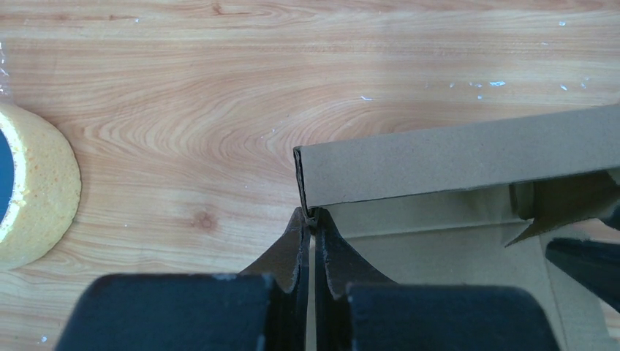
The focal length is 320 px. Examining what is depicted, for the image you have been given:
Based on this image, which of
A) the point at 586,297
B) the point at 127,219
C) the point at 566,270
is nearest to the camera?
the point at 566,270

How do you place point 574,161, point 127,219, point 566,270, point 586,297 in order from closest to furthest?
point 574,161 → point 566,270 → point 586,297 → point 127,219

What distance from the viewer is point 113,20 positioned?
0.218m

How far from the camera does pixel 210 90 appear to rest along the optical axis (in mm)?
206

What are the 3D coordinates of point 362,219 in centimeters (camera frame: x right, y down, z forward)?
(2.8, 2.4, 18.7)

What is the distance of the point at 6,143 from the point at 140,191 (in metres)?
0.071

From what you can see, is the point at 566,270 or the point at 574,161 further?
the point at 566,270

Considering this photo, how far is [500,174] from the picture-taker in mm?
103

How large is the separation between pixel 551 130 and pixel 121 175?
0.759 feet

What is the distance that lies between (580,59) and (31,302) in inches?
14.75

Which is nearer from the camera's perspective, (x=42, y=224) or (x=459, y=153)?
(x=459, y=153)

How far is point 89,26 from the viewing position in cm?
21.9

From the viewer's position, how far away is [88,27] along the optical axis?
219mm

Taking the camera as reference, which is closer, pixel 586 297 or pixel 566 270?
pixel 566 270

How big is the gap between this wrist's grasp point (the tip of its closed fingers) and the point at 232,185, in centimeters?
7.2

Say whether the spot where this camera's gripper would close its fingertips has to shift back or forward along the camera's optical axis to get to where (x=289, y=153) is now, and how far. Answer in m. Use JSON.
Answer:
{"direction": "forward", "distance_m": 0.048}

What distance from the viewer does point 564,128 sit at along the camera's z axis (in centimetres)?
10.5

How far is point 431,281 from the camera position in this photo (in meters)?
0.181

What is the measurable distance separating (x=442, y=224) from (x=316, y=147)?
0.360ft

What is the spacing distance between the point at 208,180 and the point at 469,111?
6.58 inches

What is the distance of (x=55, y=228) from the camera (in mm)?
195

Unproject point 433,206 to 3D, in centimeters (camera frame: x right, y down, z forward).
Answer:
(6.9, 1.6, 18.5)

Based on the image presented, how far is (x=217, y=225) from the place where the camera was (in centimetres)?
19.7

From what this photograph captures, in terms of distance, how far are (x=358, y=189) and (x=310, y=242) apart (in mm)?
24

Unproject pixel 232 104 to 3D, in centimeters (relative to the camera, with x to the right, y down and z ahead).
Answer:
(-5.4, -4.8, 20.4)

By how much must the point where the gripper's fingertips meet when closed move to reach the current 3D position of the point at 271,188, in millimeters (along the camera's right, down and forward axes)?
(-26, -11, 47)

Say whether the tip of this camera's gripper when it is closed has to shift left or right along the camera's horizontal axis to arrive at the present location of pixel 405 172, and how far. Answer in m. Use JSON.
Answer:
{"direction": "right", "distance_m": 0.031}
